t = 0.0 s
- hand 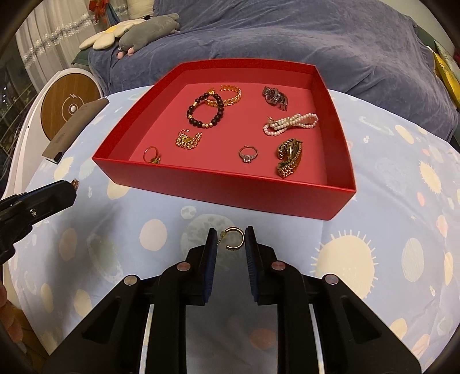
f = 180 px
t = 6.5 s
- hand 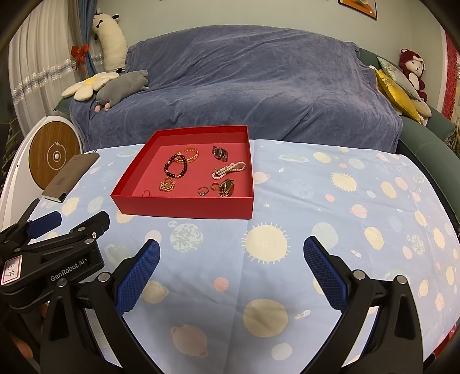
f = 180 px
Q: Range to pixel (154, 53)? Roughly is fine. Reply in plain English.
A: The distance from the camera to pixel (154, 53) is 109 cm.
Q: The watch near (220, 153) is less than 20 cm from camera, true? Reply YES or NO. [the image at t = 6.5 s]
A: NO.
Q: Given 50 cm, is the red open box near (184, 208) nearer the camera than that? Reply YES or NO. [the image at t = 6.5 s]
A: YES.
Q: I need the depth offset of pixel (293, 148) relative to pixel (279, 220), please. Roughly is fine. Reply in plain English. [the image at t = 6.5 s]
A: Depth-wise, pixel (293, 148) exceeds pixel (279, 220) by 15 cm.
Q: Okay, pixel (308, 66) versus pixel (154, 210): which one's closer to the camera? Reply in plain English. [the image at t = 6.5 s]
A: Depth-wise, of pixel (308, 66) and pixel (154, 210), the nearer is pixel (154, 210).
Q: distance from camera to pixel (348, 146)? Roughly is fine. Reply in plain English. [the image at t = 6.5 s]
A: Seen from the camera, pixel (348, 146) lies at a depth of 79 cm.
